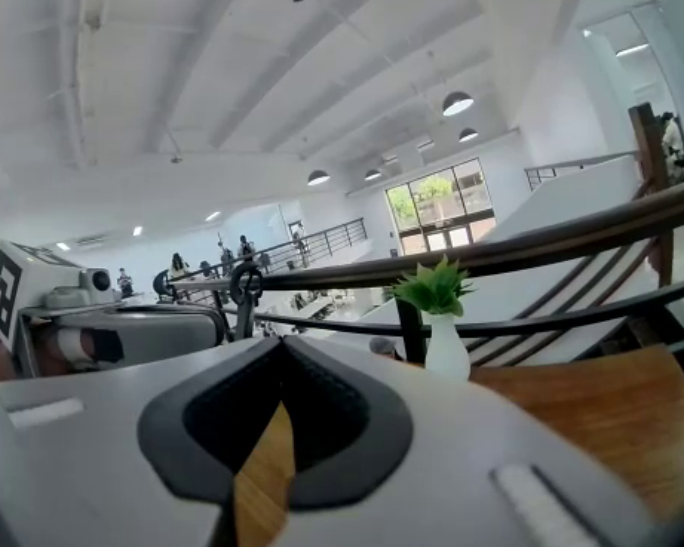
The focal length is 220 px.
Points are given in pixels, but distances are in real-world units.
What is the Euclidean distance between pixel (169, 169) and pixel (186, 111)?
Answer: 5.2 feet
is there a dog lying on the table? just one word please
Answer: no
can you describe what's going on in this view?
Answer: it's a tilted, wide-angle view from a gripper over a wooden surface, with its dark jaws up close at the bottom. a leafy green plant in a white vase stands by a dark railing. beyond that is a big bright hall with white walls, hanging lamps, a large window and a few people in the distance.
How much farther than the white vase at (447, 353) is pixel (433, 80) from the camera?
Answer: 10.7 feet
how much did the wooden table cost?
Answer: i can't tell what the table cost from a photo.
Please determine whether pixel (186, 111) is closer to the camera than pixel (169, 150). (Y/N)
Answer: Y
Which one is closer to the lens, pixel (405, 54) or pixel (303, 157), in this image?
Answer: pixel (405, 54)
